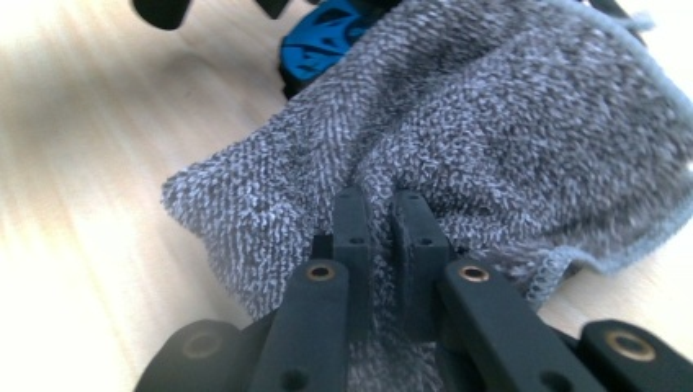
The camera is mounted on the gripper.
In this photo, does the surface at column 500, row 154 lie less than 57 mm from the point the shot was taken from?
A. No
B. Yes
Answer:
A
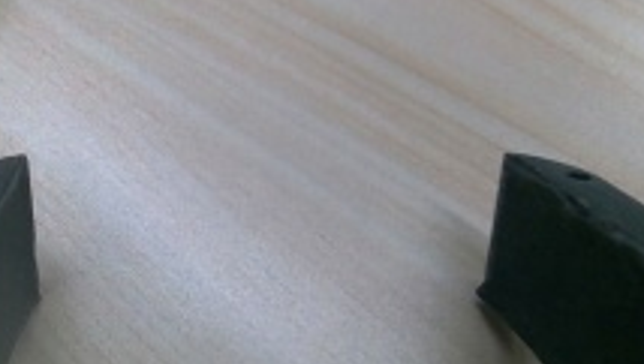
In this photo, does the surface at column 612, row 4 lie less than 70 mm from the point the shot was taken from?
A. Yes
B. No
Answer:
B
